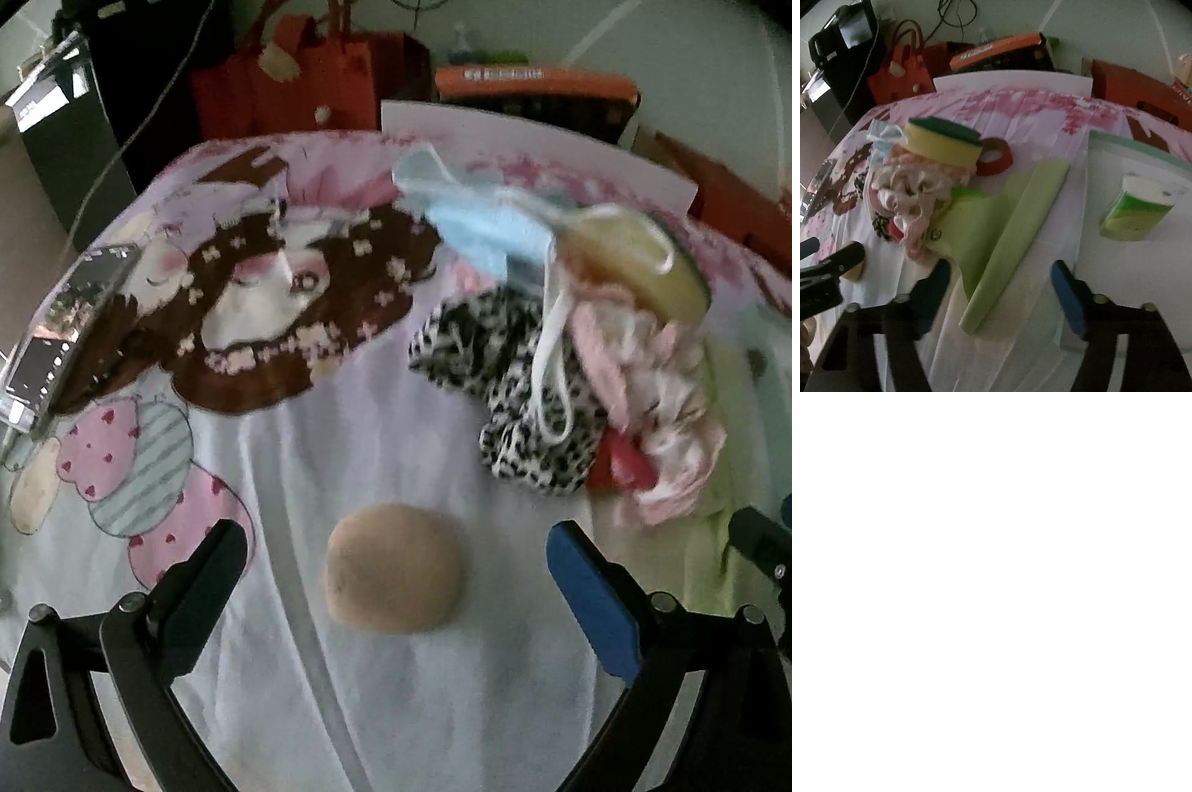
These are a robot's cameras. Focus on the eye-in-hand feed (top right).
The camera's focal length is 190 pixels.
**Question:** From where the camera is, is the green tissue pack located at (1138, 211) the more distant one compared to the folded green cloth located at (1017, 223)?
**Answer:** nope

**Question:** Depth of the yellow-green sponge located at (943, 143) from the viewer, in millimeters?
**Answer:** It's 153 mm away.

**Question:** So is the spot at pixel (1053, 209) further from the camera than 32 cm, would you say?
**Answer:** nope

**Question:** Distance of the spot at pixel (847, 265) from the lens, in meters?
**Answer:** Around 0.106 m.

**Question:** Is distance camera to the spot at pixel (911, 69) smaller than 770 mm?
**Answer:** yep

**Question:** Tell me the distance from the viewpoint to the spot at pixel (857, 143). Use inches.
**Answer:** Depth: 12.9 in.

